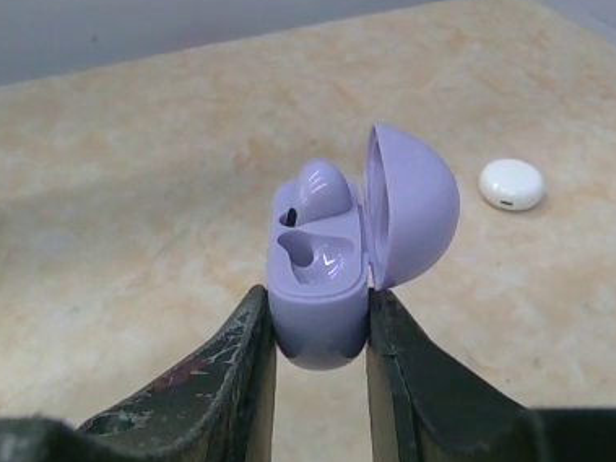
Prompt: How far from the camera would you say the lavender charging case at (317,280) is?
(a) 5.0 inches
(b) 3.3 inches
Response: a

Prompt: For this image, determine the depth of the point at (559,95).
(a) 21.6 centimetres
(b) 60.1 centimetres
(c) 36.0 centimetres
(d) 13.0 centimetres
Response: b

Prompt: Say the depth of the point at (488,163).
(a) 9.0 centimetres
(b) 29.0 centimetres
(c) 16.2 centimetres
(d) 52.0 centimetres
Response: d

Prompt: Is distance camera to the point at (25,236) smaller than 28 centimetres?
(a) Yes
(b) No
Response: b

